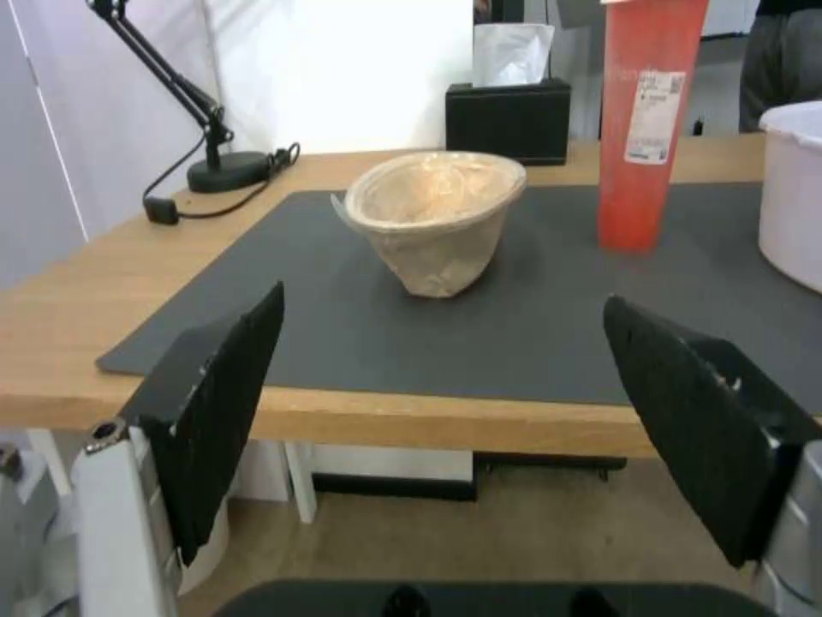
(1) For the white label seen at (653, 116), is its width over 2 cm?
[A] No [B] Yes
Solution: B
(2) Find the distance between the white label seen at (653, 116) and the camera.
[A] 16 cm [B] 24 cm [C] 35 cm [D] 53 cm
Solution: C
